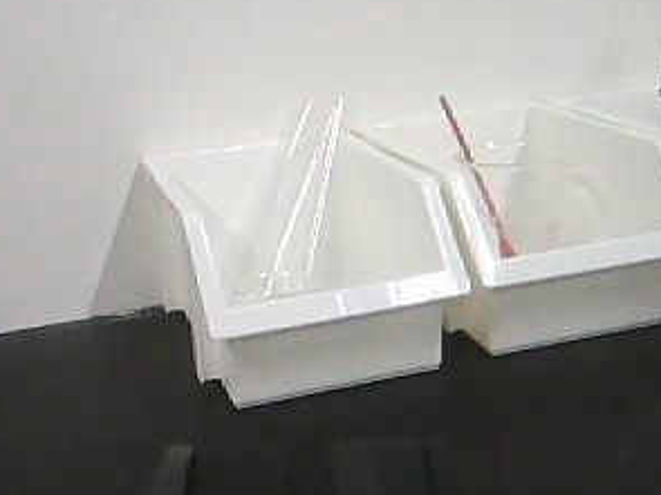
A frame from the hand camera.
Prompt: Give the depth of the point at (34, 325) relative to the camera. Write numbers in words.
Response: seventy-nine centimetres

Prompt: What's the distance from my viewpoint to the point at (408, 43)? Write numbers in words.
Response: eighty-three centimetres

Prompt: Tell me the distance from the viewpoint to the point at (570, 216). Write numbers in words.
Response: seventy-nine centimetres

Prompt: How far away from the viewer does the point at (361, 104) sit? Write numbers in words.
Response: eighty-three centimetres

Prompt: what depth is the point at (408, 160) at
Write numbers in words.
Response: seventy-two centimetres

